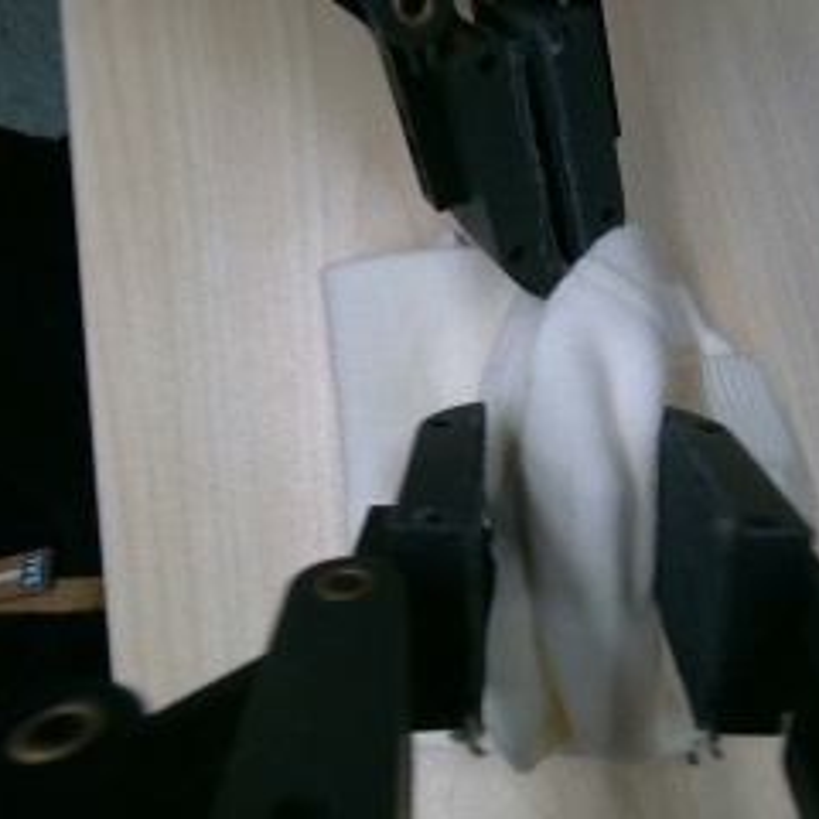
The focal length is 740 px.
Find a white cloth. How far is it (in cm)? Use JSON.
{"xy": [602, 353], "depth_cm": 8.5}
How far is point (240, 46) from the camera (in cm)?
17.0
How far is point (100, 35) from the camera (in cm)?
17.7
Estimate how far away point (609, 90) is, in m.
0.10
